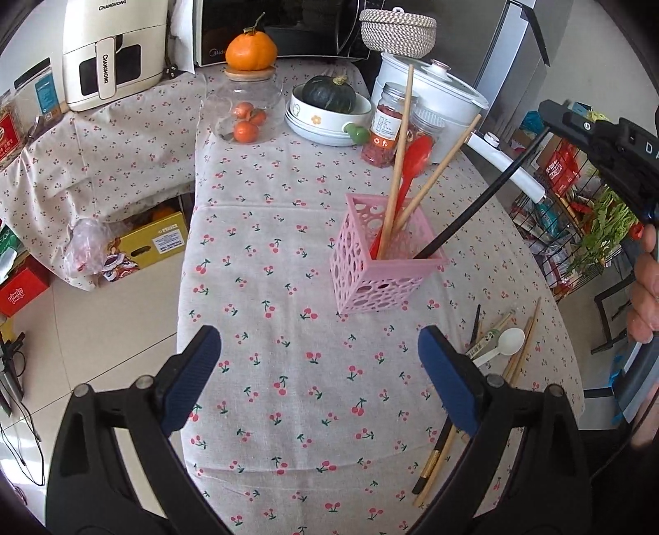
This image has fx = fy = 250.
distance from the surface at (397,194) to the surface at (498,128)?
859 mm

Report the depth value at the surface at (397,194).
207 mm

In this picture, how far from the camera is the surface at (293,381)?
212 mm

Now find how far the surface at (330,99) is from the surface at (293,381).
414 mm

